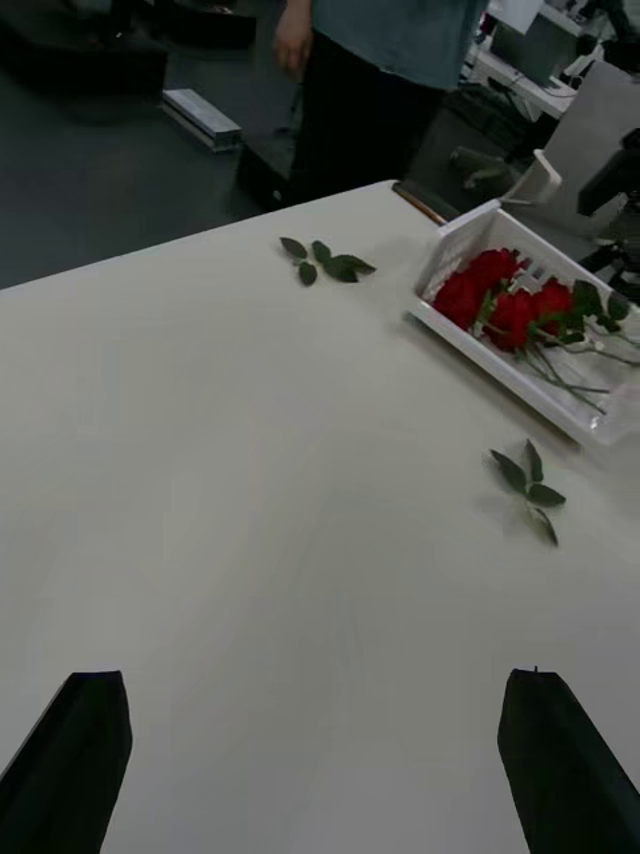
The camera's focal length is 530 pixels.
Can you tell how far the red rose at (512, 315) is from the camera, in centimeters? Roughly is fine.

It's roughly 72cm from the lens.

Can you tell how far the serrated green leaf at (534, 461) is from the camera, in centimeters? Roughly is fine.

It's roughly 65cm from the lens.

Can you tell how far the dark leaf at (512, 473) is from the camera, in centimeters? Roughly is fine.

It's roughly 61cm from the lens.

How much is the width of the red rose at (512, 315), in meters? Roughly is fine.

roughly 0.05m

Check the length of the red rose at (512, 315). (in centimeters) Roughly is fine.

About 9cm.

